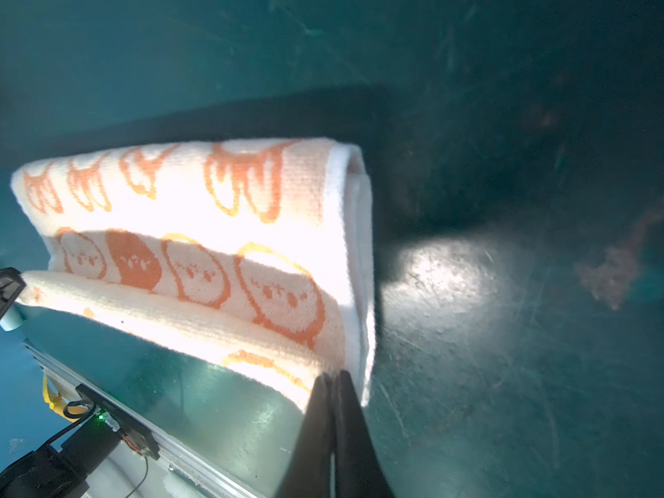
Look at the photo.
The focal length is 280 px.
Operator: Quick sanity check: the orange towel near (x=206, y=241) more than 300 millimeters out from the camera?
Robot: no
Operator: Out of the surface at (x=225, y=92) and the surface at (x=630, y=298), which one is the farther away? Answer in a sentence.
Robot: Ranking the surface at (x=225, y=92) and the surface at (x=630, y=298) by depth, the farther comes out as the surface at (x=225, y=92).
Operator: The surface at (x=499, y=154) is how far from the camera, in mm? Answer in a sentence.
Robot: The photo places the surface at (x=499, y=154) at a depth of 84 millimeters.
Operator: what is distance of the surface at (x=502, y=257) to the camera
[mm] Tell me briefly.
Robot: The surface at (x=502, y=257) is at a depth of 98 millimeters.
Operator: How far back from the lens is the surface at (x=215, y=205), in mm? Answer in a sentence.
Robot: Seen from the camera, the surface at (x=215, y=205) lies at a depth of 114 millimeters.
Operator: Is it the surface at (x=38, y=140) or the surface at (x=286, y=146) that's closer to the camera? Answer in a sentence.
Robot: Of the surface at (x=38, y=140) and the surface at (x=286, y=146), the camera is closer to the surface at (x=286, y=146).
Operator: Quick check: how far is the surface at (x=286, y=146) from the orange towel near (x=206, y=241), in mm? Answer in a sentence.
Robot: The real-world distance between the surface at (x=286, y=146) and the orange towel near (x=206, y=241) is approximately 63 millimeters.
